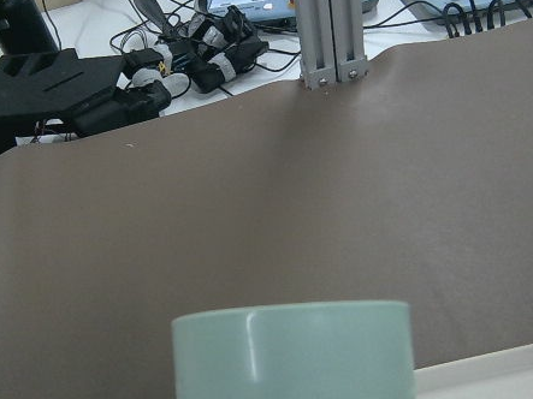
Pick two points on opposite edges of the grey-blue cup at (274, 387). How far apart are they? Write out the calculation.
Real size ≈ 5.7 cm
Endpoints: (177, 392), (413, 382)
Apparent size = √((413 − 177)² + (392 − 382)²) = 236 px
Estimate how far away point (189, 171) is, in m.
0.55
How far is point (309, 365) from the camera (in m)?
0.12
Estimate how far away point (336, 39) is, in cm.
56.3
